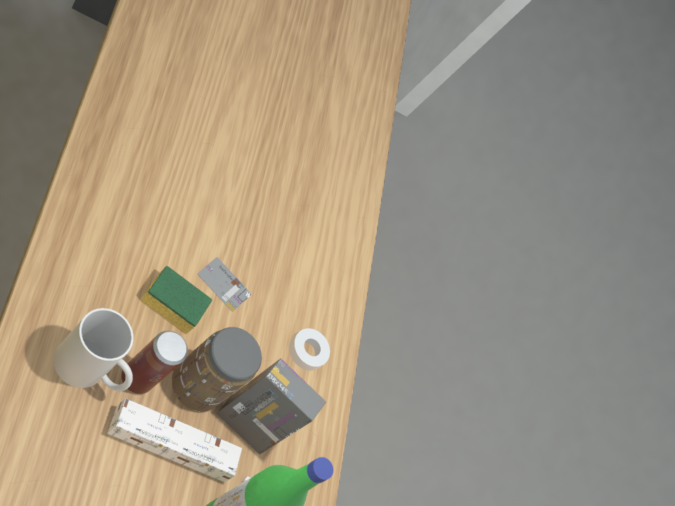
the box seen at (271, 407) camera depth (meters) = 1.62
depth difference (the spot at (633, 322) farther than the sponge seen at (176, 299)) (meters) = 1.80
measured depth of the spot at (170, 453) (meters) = 1.62
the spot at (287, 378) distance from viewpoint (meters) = 1.60
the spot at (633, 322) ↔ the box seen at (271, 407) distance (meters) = 2.17
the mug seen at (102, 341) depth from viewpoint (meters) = 1.63
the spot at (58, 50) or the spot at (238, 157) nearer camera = spot at (238, 157)
